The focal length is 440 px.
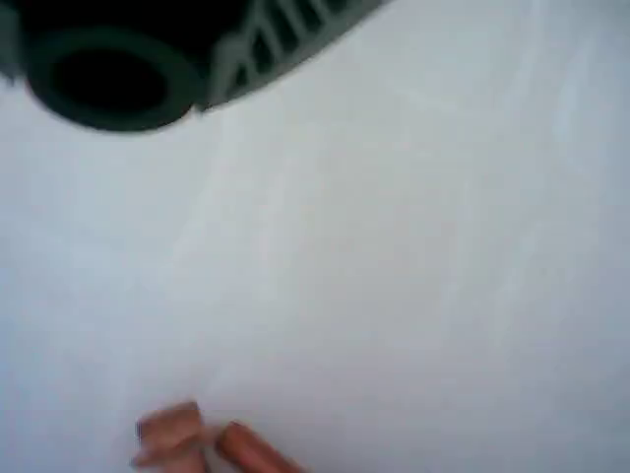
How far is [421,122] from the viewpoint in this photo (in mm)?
239

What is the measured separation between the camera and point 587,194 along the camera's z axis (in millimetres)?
237

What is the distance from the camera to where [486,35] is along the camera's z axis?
0.753ft

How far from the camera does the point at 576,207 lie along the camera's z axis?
9.40 inches

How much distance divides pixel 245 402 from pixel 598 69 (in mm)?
268

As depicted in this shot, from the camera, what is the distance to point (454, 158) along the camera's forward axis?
0.240 metres

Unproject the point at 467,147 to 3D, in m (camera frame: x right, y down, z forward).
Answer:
(0.076, -0.048, 0.239)

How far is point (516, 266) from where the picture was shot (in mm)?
246

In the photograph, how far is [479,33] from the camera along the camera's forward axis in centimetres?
23.0

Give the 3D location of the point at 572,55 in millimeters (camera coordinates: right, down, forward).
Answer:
(126, -93, 228)

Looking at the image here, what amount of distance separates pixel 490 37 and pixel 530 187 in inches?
3.17

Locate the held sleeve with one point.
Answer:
(107, 85)

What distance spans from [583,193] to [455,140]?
0.073 meters

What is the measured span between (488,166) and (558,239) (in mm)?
56

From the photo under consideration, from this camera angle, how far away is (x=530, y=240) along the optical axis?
9.57 inches
